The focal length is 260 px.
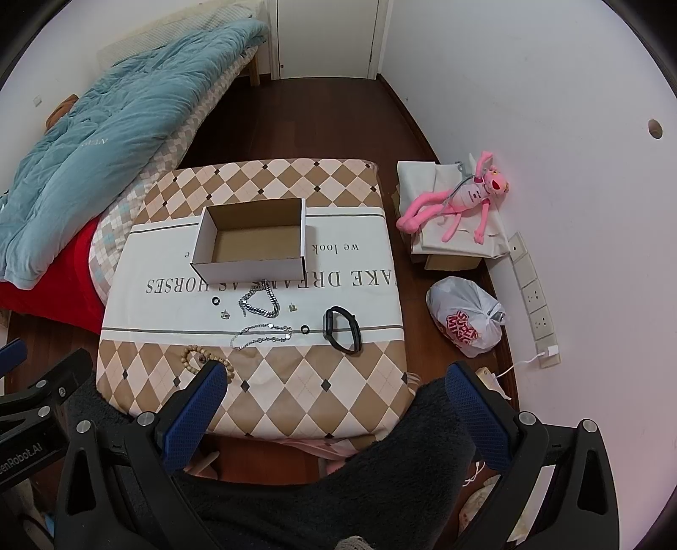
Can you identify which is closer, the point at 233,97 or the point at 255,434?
the point at 255,434

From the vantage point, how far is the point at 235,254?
0.44 m

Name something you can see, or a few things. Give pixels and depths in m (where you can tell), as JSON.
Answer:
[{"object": "white plastic bag", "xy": [468, 317], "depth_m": 0.703}, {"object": "wooden bead bracelet", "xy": [202, 358]}, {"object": "cloth-covered table", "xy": [360, 292], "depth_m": 0.424}, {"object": "black wristband", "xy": [342, 328], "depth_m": 0.398}, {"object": "thin silver chain", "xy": [260, 334]}, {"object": "pink plush toy", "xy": [461, 199], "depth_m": 0.797}]

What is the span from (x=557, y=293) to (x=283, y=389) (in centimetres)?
73.7

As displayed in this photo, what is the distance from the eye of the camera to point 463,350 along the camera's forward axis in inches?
31.35

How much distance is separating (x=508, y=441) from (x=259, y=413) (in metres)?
0.35

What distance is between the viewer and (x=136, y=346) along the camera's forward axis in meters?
0.35

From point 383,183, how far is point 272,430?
1135 millimetres

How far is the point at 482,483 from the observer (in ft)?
2.17

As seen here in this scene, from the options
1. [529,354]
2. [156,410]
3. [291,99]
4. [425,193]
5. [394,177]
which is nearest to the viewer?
[156,410]

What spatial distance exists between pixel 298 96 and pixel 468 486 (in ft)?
8.04

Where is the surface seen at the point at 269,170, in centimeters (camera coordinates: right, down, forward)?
(-15.1, -26.6, 53.6)

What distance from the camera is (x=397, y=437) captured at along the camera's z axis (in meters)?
0.32

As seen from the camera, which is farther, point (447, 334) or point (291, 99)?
point (291, 99)

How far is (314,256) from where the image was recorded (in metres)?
0.45

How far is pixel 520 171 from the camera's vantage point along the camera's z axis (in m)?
0.62

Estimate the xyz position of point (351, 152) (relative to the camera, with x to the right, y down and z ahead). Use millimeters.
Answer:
(79, -712, 1251)

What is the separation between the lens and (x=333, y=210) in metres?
0.49
